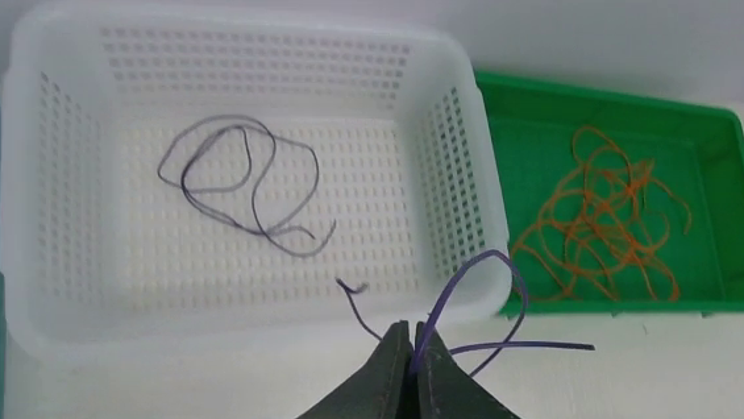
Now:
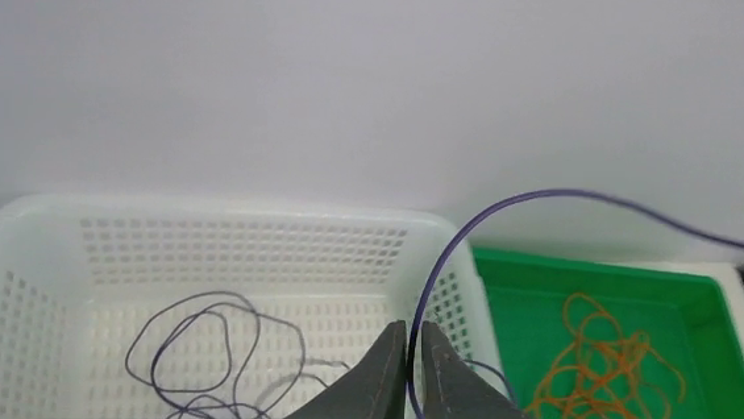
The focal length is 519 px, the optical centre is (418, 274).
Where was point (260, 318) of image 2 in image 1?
[275, 140]
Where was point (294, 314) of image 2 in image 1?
[307, 136]
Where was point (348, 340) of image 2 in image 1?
[359, 161]
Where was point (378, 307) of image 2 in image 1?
[387, 133]
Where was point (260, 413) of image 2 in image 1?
[279, 221]
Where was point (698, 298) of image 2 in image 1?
[714, 133]
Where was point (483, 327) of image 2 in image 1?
[483, 136]
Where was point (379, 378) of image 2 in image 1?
on the gripper
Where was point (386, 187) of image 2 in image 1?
out of view
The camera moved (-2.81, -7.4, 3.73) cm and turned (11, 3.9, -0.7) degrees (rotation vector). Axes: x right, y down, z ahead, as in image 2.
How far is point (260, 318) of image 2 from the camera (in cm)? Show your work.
In image 1: (275, 140)
Lens distortion: small
With the camera's turn undone = (275, 140) rotated by (-11, -3.9, 0.7) degrees = (242, 239)
Shift in y = 239 − 318 = -79 px
Pixels from centre = 239 − 274 = -35 px
Depth = (focal length × move down − pixels from centre × move ahead) ÷ shift = (519 × (-7.4) − (-35) × 3.73) ÷ (-79) = (-3840.6 − (-130.55)) ÷ (-79) = -3710.05 ÷ (-79) = 47.0 cm
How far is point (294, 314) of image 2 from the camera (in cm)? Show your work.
In image 1: (307, 136)
Lens distortion: small
With the camera's turn undone = (307, 136) rotated by (-11, -3.9, 0.7) degrees = (275, 236)
Shift in y = 236 − 314 = -78 px
Pixels from centre = 236 − 274 = -38 px
Depth = (focal length × move down − pixels from centre × move ahead) ÷ shift = (519 × (-7.4) − (-38) × 3.73) ÷ (-78) = (-3840.6 − (-141.74)) ÷ (-78) = -3698.86 ÷ (-78) = 47.4 cm
